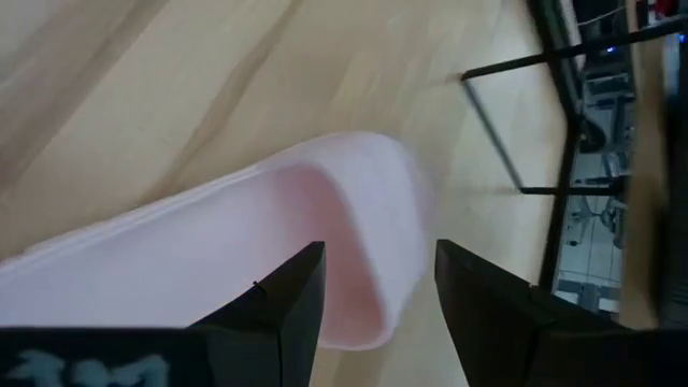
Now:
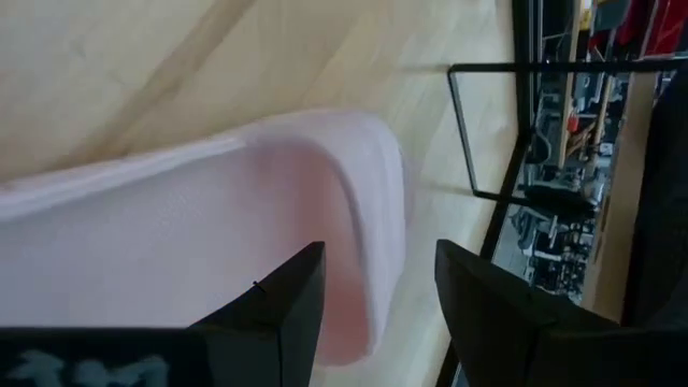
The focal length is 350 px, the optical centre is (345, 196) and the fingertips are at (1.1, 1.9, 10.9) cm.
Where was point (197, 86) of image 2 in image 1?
[227, 134]
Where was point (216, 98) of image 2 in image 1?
[243, 140]
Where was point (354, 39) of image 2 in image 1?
[355, 71]
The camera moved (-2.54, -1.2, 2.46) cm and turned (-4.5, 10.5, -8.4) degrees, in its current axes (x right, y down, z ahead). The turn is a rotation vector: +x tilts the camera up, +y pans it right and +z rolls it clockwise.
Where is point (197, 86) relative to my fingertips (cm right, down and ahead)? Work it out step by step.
Match in image 1: (227, 134)
Lens distortion: small
Without the rotation = (227, 134) rotated by (4.5, -10.5, 8.4) degrees = (161, 75)
Disparity in x = 161 - 197 = -36 px
Pixels from centre = 161 - 345 = -184 px
Depth = (focal length · move right - pixels from centre · move ahead) / disparity = (350 · (-2.54) - (-184) · 2.46) / (-36) = (-889 - (-452.64)) / (-36) = -436.36 / (-36) = 12.1 cm
Right of the camera = (x - centre x) · depth / focal length = (197 - 345) · 12.1 / 350 = -5.1 cm
Down from the camera = (y - centre y) · depth / focal length = (86 - 196) · 12.1 / 350 = -3.8 cm
From the fingertips = (right, down, depth) - fingertips = (-5.1, -3.8, 12.1) - (1.1, 1.9, 10.9) = (-6.2, -5.7, 1.2) cm
Is that point where the fingertips would close? no
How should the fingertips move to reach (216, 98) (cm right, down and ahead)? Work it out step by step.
Match in image 1: (243, 140)
Lens distortion: small
Without the rotation = (243, 140) rotated by (4.5, -10.5, 8.4) degrees = (179, 85)
Disparity in x = 179 - 216 = -37 px
Pixels from centre = 179 - 345 = -166 px
Depth = (focal length · move right - pixels from centre · move ahead) / disparity = (350 · (-2.54) - (-166) · 2.46) / (-37) = (-889 - (-408.36)) / (-37) = -480.64 / (-37) = 13.0 cm
Right of the camera = (x - centre x) · depth / focal length = (216 - 345) · 13.0 / 350 = -4.8 cm
Down from the camera = (y - centre y) · depth / focal length = (98 - 196) · 13.0 / 350 = -3.6 cm
From the fingertips = (right, down, depth) - fingertips = (-4.8, -3.6, 13.0) - (1.1, 1.9, 10.9) = (-5.9, -5.5, 2.1) cm
Is that point where the fingertips would close? no
